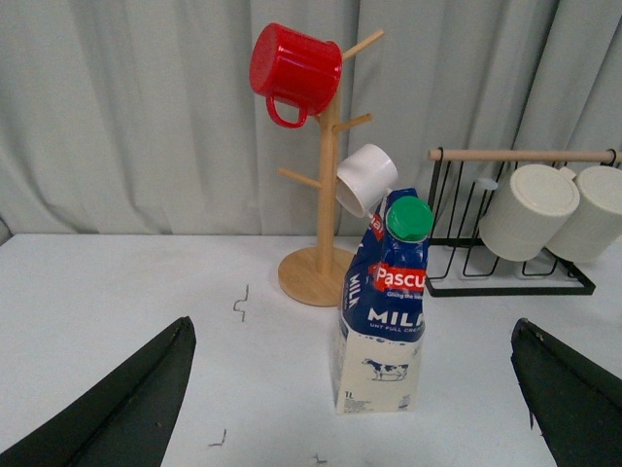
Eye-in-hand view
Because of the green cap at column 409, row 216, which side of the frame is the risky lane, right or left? right
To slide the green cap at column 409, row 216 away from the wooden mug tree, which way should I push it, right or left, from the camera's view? right
